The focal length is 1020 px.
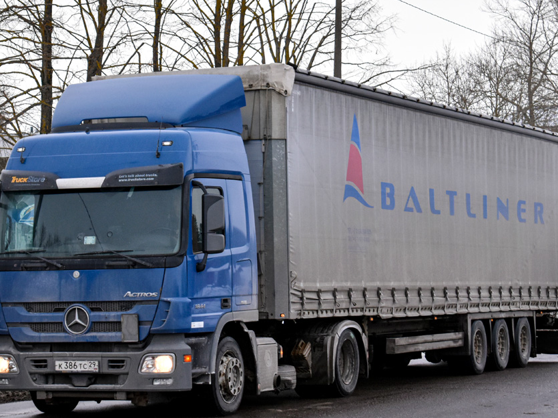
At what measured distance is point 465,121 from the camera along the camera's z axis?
15.8 m

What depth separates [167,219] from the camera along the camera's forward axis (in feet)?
31.3

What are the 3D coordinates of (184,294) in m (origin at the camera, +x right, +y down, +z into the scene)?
(-0.88, 0.80, 9.46)

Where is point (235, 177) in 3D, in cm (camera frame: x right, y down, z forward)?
(-45, -32, 1041)

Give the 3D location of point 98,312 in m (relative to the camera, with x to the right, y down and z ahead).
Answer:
(-1.70, 0.97, 9.48)

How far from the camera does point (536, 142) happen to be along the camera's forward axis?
18.2 m

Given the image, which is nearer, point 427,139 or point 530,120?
point 427,139

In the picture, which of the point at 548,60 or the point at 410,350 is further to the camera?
the point at 548,60

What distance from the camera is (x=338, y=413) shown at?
10.7 m

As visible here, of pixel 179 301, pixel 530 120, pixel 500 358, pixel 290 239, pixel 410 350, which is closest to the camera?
pixel 179 301

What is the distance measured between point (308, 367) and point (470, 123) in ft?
19.4

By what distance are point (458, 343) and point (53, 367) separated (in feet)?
24.0

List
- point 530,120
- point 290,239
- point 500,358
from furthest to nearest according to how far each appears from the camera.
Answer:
1. point 530,120
2. point 500,358
3. point 290,239

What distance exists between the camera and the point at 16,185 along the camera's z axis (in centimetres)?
986

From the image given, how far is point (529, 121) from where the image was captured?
161ft

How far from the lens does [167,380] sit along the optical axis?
9.40 metres

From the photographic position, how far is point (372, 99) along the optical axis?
519 inches

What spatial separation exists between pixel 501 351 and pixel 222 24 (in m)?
12.3

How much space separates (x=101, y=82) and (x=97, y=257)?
7.75 ft

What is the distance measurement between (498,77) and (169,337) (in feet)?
138

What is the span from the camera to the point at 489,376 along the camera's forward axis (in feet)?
51.1

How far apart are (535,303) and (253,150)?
8.20 metres

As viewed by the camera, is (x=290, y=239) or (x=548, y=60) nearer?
(x=290, y=239)
